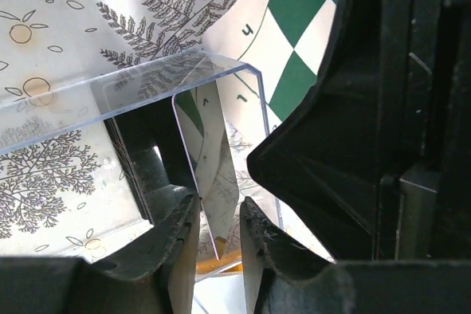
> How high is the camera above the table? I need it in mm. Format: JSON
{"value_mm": 180}
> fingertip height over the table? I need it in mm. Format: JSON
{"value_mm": 61}
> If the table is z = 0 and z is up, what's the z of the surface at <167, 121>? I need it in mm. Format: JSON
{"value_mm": 19}
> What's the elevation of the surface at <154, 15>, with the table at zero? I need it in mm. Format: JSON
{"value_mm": 0}
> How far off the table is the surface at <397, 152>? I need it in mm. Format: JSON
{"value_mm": 133}
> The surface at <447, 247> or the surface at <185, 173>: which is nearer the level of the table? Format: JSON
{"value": "surface at <185, 173>"}
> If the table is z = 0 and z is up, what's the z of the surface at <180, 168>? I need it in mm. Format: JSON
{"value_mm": 17}
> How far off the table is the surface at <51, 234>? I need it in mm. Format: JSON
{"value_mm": 0}
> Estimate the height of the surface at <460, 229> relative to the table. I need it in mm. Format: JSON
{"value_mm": 150}
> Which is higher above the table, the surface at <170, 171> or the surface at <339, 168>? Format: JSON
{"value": "surface at <339, 168>"}
